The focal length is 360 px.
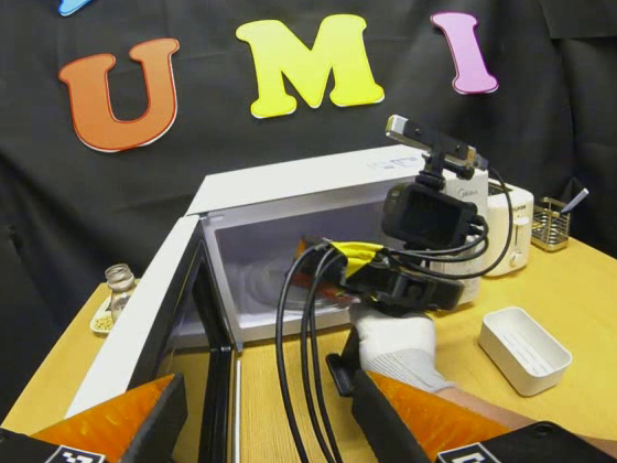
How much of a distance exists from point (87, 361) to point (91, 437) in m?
0.500

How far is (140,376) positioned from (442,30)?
1074 mm

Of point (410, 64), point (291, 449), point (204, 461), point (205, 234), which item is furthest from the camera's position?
point (410, 64)

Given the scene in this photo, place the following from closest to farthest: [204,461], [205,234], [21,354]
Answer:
1. [204,461]
2. [205,234]
3. [21,354]

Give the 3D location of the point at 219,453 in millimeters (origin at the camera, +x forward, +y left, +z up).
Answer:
(281, 83, -256)

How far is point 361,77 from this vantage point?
2.682 ft

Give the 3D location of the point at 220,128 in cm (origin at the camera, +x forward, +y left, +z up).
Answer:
(78.0, 20.4, 27.7)

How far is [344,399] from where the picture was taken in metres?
0.381

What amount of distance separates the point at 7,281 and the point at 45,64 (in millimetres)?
617

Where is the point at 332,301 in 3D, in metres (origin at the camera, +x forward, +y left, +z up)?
(0.501, -0.035, -0.115)

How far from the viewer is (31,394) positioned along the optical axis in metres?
0.356

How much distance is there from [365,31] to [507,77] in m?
0.449

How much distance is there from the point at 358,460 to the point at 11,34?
1.180 m

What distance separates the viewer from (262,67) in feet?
2.507

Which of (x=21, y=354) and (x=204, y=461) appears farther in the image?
(x=21, y=354)

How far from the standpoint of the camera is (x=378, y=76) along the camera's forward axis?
82.4 cm

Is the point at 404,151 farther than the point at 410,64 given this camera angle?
No

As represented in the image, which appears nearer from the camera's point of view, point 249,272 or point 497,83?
point 249,272

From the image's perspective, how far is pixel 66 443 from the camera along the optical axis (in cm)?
7.1

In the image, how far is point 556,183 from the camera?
0.934 m

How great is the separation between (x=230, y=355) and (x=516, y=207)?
0.526m

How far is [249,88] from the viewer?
771mm

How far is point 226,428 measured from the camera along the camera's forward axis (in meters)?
0.318
